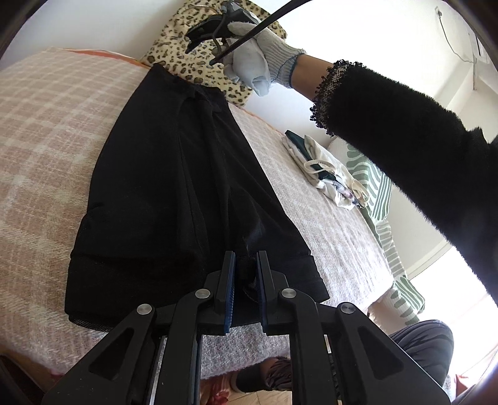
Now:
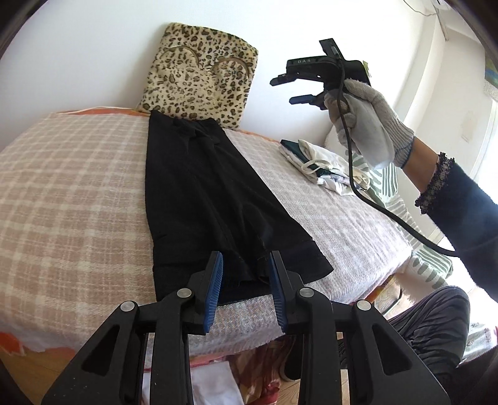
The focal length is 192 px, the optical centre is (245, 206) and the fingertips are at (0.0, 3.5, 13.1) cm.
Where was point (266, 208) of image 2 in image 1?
[260, 198]
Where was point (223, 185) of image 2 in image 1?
[212, 157]
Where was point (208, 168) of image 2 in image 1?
[199, 133]
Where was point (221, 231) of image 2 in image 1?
[190, 216]
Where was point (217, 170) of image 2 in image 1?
[209, 139]
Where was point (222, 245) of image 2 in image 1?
[184, 236]
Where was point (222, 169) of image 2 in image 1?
[215, 138]
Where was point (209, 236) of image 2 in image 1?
[170, 220]
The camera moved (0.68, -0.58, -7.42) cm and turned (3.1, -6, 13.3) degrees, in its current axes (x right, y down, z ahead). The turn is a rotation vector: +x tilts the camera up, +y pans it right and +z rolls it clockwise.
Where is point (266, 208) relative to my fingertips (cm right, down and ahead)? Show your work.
Match in image 1: (260, 198)
Lens distortion: small
Without the rotation = (260, 198) rotated by (-3.1, 6, -13.3) degrees = (279, 203)
Disparity in x = 279 − 266 = 13 px
Pixels from centre = 279 − 245 = 34 px
Depth = (focal length × move right − pixels from centre × move ahead) / disparity = (192 × 0.68 − 34 × (-7.42)) / 13 = (130.56 − (-252.28)) / 13 = 382.84 / 13 = 29.4 cm
Right of the camera = (x − centre x) × depth / focal length = (266 − 245) × 29.4 / 192 = 3.2 cm
Down from the camera = (y − centre y) × depth / focal length = (208 − 206) × 29.4 / 192 = 0.3 cm
Offset = (right, down, depth) − fingertips = (3.2, 0.3, 29.4) − (0.0, 3.5, 13.1) = (3.2, -3.2, 16.3) cm
Would closing now pinch that exact spot? no
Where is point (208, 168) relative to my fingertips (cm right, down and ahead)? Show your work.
Match in image 1: (199, 133)
Lens distortion: too large to triangulate
Depth ≈ 33.2 cm
Right of the camera ≈ -6.6 cm
Down from the camera ≈ -6.9 cm
Offset = (right, down, depth) − fingertips = (-6.6, -6.9, 33.2) − (0.0, 3.5, 13.1) = (-6.6, -10.4, 20.1) cm
Would closing now pinch that exact spot? no
